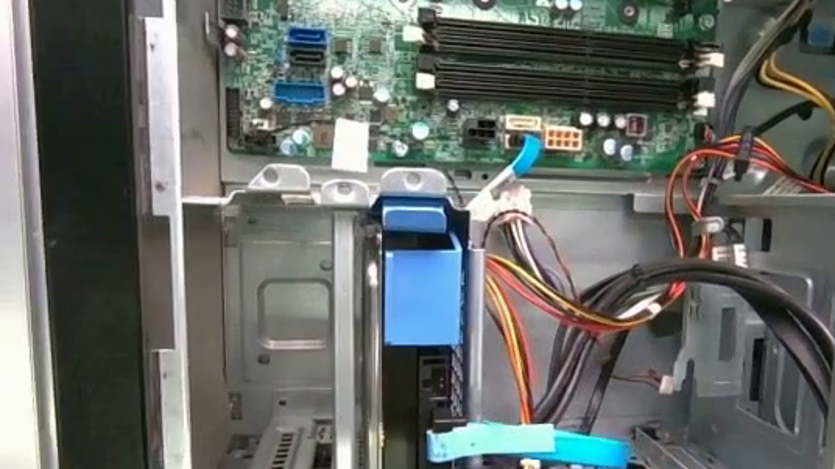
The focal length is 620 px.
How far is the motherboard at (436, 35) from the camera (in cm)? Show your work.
True size ≈ 24.4 cm
Edges: (220, 35), (714, 35)
Apparent size = 714 - 220 = 494 px
Depth = focal length * true size / apparent size = 620 * 24.4 / 494 = 30.6 cm
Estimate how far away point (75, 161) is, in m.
0.133
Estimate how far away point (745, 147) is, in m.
0.295
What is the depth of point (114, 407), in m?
0.141
